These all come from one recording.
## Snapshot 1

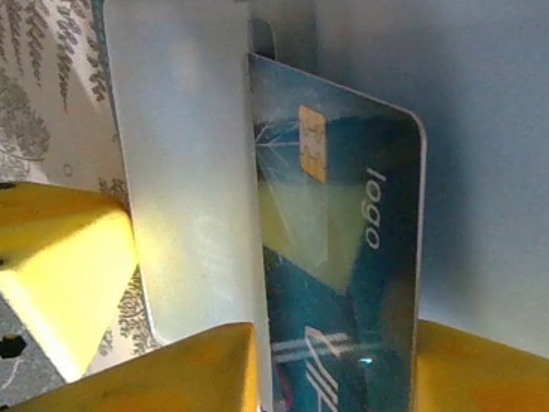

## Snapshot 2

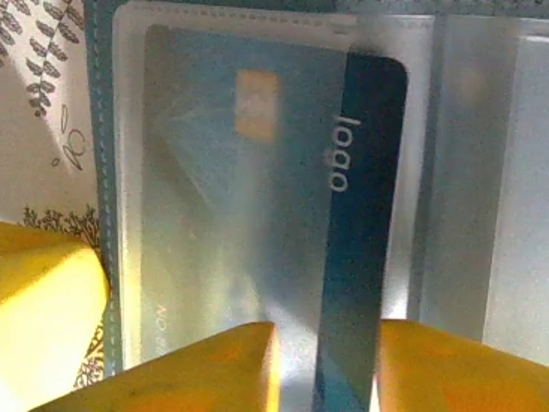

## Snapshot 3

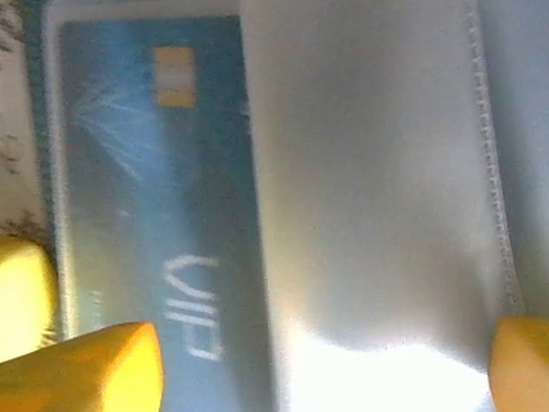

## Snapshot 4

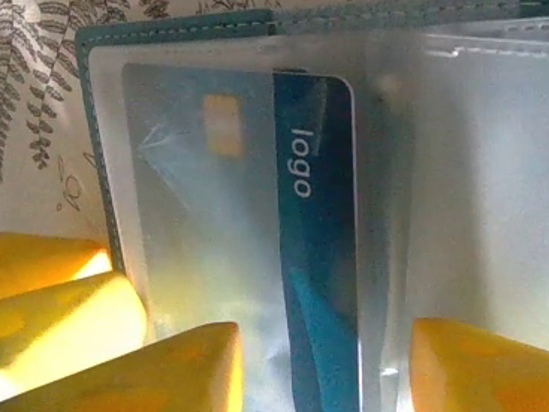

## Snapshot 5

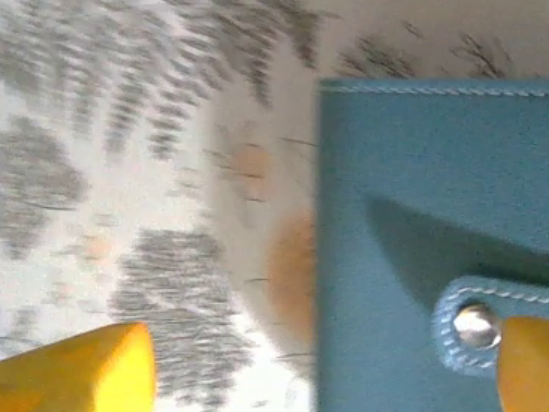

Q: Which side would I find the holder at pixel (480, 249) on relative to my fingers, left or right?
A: Right.
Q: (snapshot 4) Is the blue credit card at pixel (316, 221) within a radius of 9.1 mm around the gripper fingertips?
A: no
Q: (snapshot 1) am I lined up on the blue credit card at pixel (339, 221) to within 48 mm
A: yes
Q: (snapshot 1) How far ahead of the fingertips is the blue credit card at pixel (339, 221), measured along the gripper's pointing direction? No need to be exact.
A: 5 mm more.
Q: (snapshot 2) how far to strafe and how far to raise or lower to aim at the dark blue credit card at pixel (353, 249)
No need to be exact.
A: 4 mm right and 16 mm up should do it.
